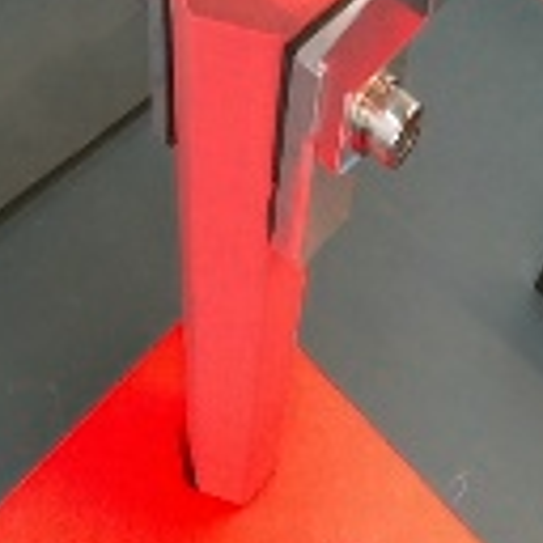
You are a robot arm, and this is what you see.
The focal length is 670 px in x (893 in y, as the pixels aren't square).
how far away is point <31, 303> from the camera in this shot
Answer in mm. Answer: about 320 mm
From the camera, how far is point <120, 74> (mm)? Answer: about 375 mm
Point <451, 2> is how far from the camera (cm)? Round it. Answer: about 47 cm
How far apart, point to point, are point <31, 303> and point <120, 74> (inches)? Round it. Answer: about 5 in
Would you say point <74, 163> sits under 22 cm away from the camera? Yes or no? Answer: no
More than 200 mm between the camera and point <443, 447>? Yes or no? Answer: yes
